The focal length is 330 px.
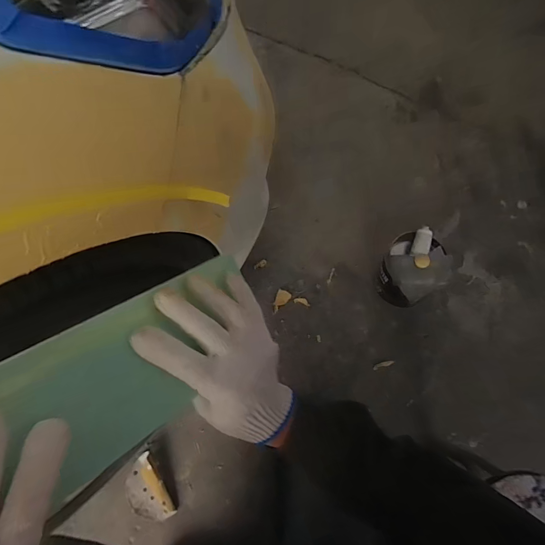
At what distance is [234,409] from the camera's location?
287 mm

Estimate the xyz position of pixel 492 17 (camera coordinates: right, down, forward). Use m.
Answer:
(0.761, -0.882, 1.149)

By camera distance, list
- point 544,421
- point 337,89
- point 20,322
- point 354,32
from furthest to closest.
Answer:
point 354,32, point 337,89, point 544,421, point 20,322

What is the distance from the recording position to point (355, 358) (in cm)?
85.4

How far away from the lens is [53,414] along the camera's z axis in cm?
22.2

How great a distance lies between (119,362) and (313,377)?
0.641 meters

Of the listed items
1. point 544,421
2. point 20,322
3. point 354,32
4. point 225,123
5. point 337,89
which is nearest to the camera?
point 20,322

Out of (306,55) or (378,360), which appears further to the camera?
(306,55)

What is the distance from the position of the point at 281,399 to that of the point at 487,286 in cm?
82.9

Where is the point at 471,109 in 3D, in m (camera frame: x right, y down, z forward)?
(0.671, -0.549, 1.122)

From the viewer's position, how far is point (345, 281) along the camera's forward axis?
3.160 ft

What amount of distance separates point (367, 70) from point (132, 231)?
1529 mm

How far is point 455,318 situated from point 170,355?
2.693 feet

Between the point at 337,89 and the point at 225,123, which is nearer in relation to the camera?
the point at 225,123

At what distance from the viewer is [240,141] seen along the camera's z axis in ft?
1.682

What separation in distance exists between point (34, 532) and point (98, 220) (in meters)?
0.234

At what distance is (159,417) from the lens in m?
0.267

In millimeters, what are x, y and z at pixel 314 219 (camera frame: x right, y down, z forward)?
(129, -163, 1021)

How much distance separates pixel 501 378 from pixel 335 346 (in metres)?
0.424

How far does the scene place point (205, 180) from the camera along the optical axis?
0.448 m

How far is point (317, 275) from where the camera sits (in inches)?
37.19

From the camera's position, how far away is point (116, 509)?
751mm

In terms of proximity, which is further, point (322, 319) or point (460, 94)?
point (460, 94)
